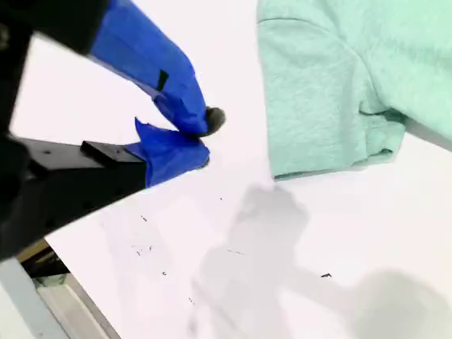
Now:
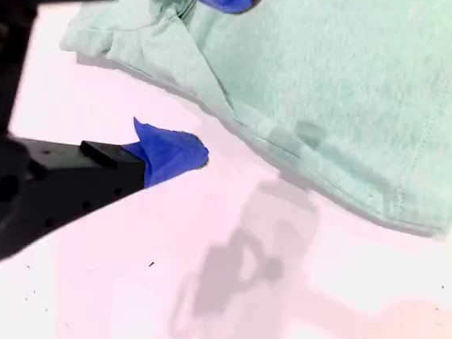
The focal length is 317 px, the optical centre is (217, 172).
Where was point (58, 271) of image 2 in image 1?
[184, 233]
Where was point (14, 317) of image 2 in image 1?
[119, 266]
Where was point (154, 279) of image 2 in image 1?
[337, 281]
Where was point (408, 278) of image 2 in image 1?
out of view
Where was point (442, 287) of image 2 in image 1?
out of view
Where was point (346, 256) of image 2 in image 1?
out of view
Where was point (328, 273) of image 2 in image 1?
out of view
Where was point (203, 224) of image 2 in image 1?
[441, 234]
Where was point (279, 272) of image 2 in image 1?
out of view
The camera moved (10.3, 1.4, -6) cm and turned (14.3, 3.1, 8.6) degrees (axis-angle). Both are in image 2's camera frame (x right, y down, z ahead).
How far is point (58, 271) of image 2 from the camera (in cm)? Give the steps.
In image 1: (184, 233)
Lens distortion: small
Corrected for the turn = (184, 233) rotated by (-14.3, -3.1, -8.6) degrees = (180, 328)
Disparity in x = 180 − 58 = 122 px
Pixels from centre = 180 − 217 = -37 px
Depth = (focal length × move right − pixels from centre × move ahead) ÷ disparity = (317 × 10.3 − (-37) × (-6)) ÷ 122 = (3265.1 − 222) ÷ 122 = 3043.1 ÷ 122 = 24.9 cm
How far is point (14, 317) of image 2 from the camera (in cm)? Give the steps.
In image 1: (119, 266)
Lens distortion: small
Corrected for the turn = (119, 266) rotated by (-14.3, -3.1, -8.6) degrees = (110, 382)
Disparity in x = 110 − 14 = 96 px
Pixels from centre = 110 − 217 = -107 px
Depth = (focal length × move right − pixels from centre × move ahead) ÷ disparity = (317 × 10.3 − (-107) × (-6)) ÷ 96 = (3265.1 − 642) ÷ 96 = 2623.1 ÷ 96 = 27.3 cm
